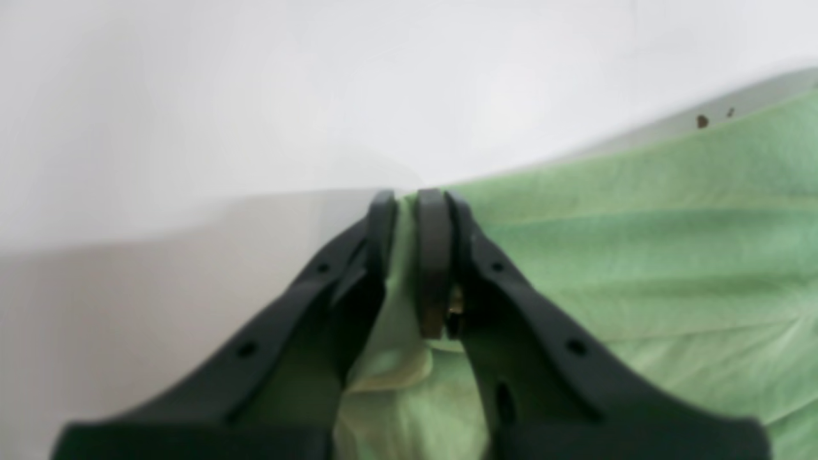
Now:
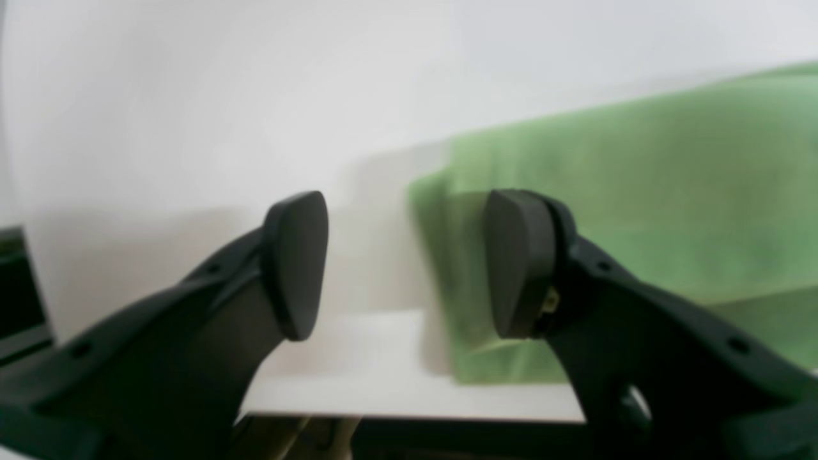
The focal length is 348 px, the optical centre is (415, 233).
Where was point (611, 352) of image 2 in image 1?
on the gripper
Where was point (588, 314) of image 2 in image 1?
on the gripper
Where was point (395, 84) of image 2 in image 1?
[243, 246]
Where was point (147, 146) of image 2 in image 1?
out of view
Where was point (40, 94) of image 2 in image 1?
out of view
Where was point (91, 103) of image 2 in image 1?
out of view
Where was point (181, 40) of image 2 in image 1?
out of view
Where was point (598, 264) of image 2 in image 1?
on the gripper
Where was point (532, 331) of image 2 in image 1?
on the gripper
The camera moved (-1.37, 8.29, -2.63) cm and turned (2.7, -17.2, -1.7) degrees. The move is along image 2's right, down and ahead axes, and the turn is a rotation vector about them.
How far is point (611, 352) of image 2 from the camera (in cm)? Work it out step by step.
In image 1: it moves with the camera, so can't triangulate
Depth by eye ≈ 7.1 cm
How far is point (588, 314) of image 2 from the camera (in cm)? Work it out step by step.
In image 1: it moves with the camera, so can't triangulate
Depth by eye ≈ 7.6 cm
